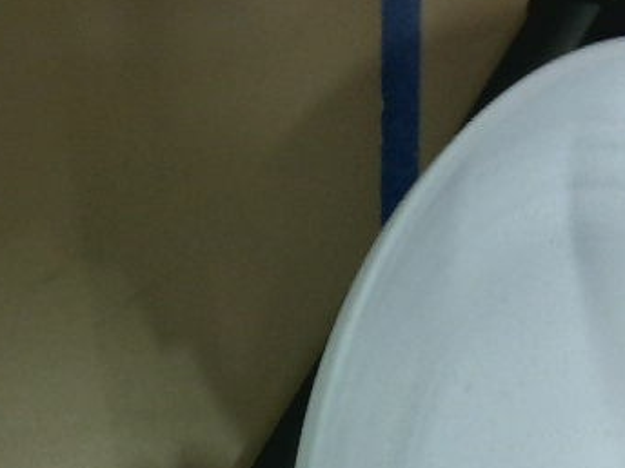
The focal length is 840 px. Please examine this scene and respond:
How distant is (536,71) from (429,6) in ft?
0.103

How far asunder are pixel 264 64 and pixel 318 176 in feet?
0.091

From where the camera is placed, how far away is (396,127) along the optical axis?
0.197 metres

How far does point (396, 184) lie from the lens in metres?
0.200

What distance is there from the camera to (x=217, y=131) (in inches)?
7.20

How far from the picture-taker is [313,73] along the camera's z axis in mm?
188

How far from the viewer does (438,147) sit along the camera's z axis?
0.201 metres

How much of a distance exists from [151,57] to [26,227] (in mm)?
44

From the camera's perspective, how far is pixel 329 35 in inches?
7.36

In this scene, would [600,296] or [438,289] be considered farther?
[600,296]

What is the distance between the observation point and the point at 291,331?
0.650ft

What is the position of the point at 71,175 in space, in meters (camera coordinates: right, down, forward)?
(-0.050, -0.012, 0.175)

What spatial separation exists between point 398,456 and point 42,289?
8.4cm

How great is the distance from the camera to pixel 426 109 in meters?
0.199

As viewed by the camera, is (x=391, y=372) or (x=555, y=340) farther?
(x=555, y=340)

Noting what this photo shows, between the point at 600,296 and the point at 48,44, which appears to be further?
the point at 600,296

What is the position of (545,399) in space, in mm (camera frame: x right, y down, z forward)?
(52, 38, 193)

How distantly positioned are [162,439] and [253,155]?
70 mm

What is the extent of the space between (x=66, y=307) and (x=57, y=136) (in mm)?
37

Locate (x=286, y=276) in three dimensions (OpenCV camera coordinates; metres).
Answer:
(-0.006, 0.010, 0.195)

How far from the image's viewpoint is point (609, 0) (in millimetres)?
188
